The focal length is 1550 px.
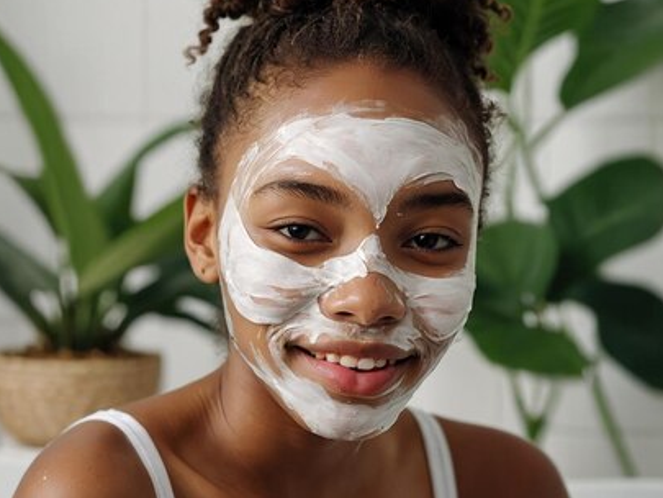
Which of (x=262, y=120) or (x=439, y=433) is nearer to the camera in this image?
(x=262, y=120)

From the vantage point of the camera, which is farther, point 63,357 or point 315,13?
point 63,357

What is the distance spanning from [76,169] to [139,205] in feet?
1.49

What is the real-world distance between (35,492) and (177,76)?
1.17 meters

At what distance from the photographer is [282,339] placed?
103cm

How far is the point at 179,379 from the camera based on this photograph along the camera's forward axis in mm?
2160

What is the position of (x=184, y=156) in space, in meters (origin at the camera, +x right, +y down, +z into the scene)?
(-0.20, -0.13, 2.12)

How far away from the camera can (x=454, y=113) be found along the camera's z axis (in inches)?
41.7

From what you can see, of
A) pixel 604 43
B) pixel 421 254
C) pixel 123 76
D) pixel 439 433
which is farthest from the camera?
pixel 123 76

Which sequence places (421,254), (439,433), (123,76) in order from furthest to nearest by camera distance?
(123,76) → (439,433) → (421,254)

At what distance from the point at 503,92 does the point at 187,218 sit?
66 cm

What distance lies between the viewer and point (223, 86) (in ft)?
3.52

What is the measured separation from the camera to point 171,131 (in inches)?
67.1

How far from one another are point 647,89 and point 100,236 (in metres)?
0.66

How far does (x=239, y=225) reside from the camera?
3.42 ft

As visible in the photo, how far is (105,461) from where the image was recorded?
3.41 ft

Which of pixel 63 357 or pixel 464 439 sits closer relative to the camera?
pixel 464 439

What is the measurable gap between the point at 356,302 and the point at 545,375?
0.73m

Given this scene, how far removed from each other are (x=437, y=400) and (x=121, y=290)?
0.45 meters

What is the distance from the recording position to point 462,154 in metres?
1.05

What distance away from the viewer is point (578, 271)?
175cm

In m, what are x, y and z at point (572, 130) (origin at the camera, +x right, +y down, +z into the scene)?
(0.29, -0.14, 1.87)

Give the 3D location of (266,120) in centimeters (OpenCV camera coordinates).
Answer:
(-4, -9, 104)
